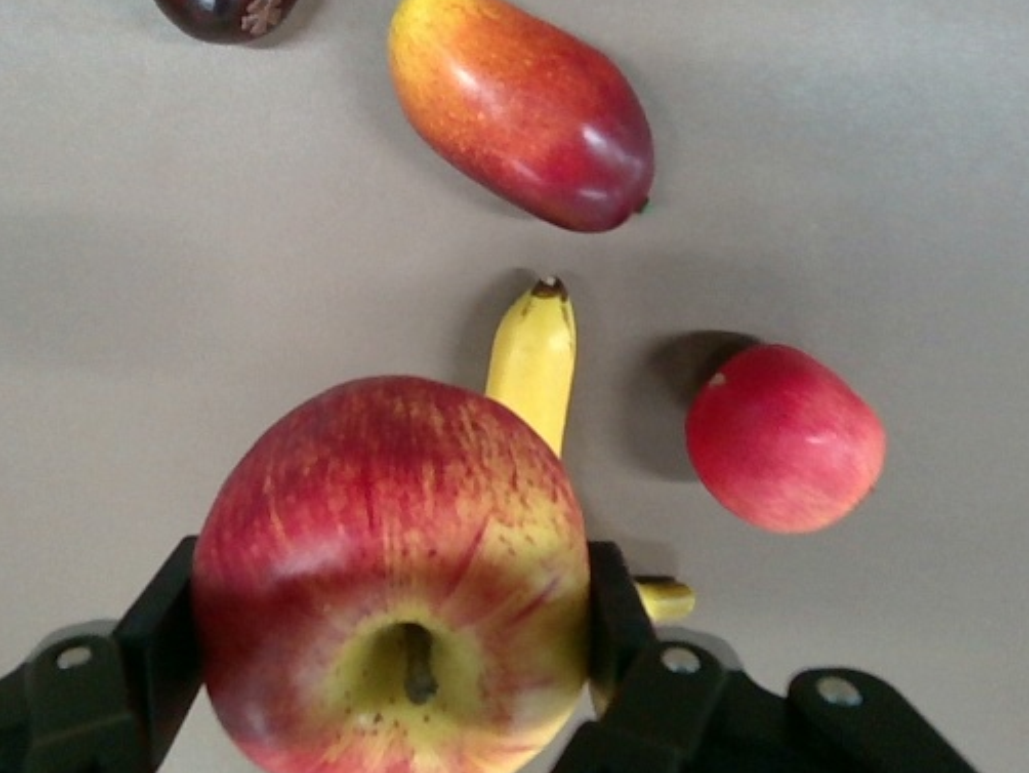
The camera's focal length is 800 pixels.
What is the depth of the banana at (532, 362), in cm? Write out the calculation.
True size: about 3.6 cm
Edge pixels: (490, 356), (573, 369)
Apparent size = sqrt((573 - 490)^2 + (369 - 356)^2) = 84 px
Depth = focal length * true size / apparent size = 800 * 3.6 / 84 = 34.3 cm
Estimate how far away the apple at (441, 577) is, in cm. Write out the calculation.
True size: about 6.7 cm
Edge pixels: (193, 577), (587, 577)
Apparent size = 587 - 193 = 394 px
Depth = focal length * true size / apparent size = 800 * 6.7 / 394 = 13.6 cm
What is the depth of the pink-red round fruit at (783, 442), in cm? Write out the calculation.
True size: about 7.5 cm
Edge pixels: (716, 375), (851, 509)
Apparent size = sqrt((851 - 716)^2 + (509 - 375)^2) = 190 px
Depth = focal length * true size / apparent size = 800 * 7.5 / 190 = 31.6 cm
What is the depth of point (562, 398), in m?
0.34
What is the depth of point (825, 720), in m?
0.10
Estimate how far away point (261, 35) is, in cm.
30.1
